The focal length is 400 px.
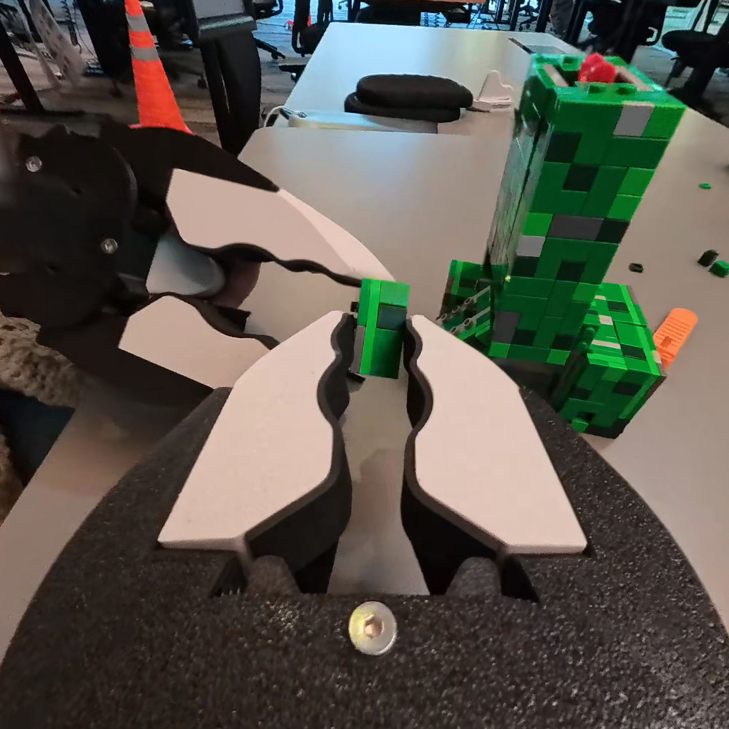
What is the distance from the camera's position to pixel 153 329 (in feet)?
0.51

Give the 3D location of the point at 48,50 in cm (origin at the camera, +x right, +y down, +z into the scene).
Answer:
(-248.3, -249.6, 318.7)

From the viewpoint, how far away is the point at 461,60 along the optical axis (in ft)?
3.19

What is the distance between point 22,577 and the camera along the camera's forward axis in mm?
158

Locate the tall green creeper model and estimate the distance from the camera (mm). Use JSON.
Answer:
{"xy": [573, 222], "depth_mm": 127}

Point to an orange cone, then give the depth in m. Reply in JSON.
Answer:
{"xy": [146, 65], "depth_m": 1.963}

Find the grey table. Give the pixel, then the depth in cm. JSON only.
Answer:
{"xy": [365, 191], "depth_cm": 38.7}

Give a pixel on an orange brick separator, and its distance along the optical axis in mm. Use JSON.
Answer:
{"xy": [674, 331], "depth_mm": 248}

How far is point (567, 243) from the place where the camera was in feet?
0.43

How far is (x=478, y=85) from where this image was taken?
0.80 m

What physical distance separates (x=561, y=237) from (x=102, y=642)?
0.15m

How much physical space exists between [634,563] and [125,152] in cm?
19.3

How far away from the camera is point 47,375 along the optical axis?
9.83 inches

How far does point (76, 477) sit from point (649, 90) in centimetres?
25.6

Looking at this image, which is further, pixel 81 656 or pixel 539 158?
pixel 539 158

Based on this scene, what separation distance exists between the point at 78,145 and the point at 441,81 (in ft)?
2.21

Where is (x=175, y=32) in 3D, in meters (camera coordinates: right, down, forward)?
(-1.669, -2.979, 3.544)

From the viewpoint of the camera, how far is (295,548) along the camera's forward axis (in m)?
0.07

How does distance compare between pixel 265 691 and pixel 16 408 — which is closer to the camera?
pixel 265 691

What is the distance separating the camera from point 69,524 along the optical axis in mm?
171
